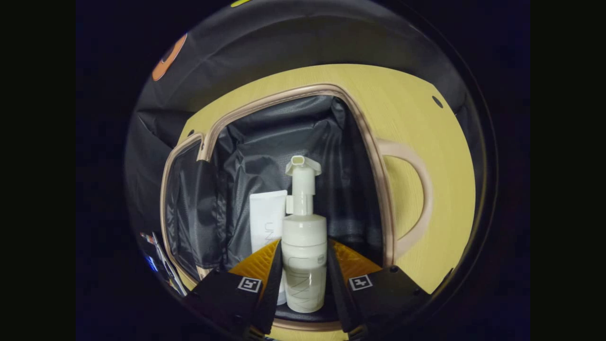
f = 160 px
- Taking 33 cm as the threshold, is the surface at (x=279, y=181) beyond it from the camera?
- No
- Work out how far the surface at (x=249, y=264) is from the camera's viewpoint. Use centimetres.
- It's roughly 9.5 cm from the lens.
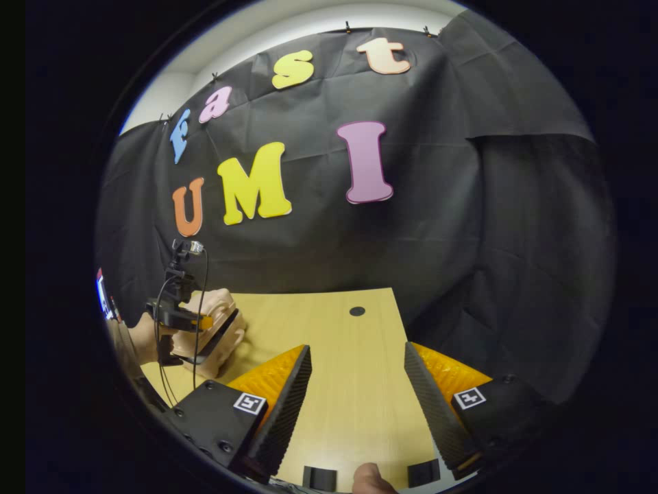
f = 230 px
- Taking 200 cm as the threshold, is the surface at (x=437, y=168) beyond it from the camera?
- No
- Work out how far the surface at (x=356, y=393) is from the camera's viewpoint. Use centimetres.
- It's roughly 41.9 cm from the lens.
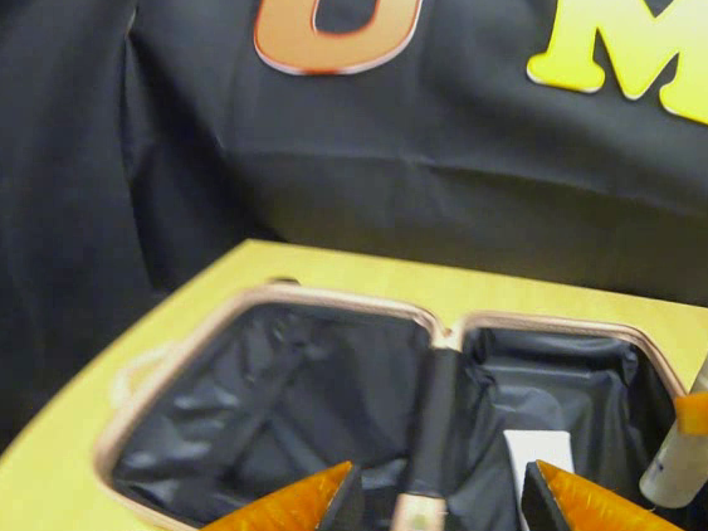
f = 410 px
- Taking 50 cm as the threshold, is the surface at (x=191, y=503) beyond it from the camera?
- No
- Work out how far the surface at (x=312, y=242) is from the camera's viewpoint. Use centimetres.
- It's roughly 65.7 cm from the lens.
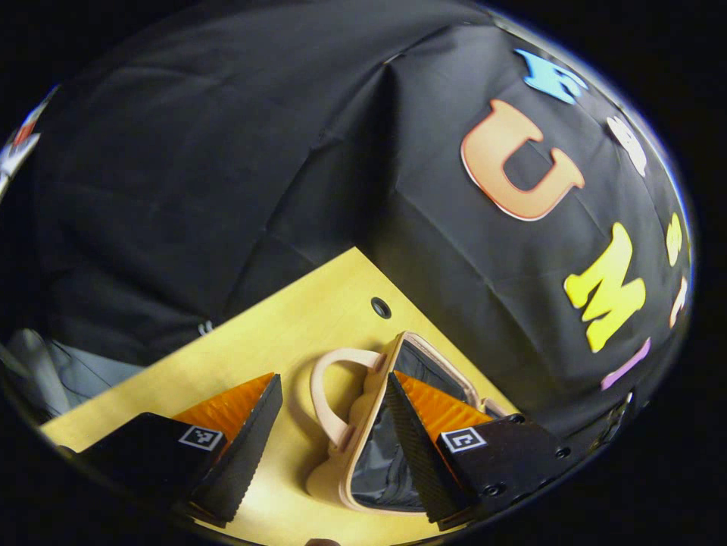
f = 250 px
- Taking 20 cm as the threshold, is the surface at (x=482, y=305) beyond it from the camera?
- Yes
- Work out how far the surface at (x=224, y=428) is from the camera's viewpoint. Use centimetres.
- It's roughly 6.6 cm from the lens.
